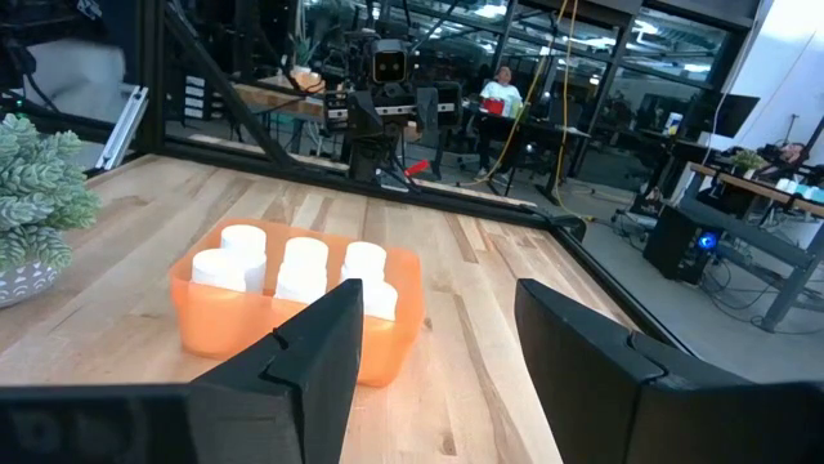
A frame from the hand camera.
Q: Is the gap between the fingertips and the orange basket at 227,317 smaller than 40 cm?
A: yes
